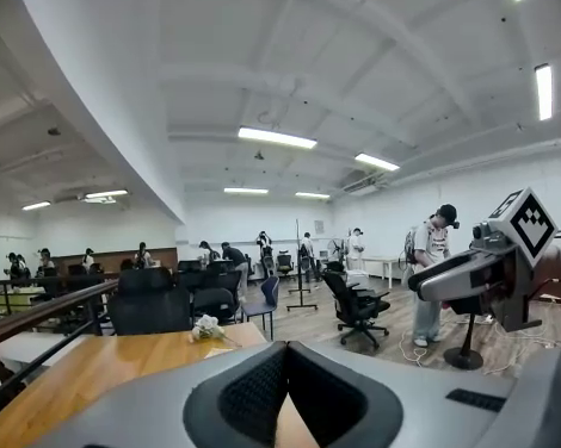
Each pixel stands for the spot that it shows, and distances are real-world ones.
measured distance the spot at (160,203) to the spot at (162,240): 2.43 m
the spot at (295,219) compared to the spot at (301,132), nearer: the spot at (301,132)
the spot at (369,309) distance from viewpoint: 1.64 m
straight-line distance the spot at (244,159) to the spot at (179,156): 1.48 m
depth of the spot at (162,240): 4.78 m
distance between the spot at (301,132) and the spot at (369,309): 3.47 m
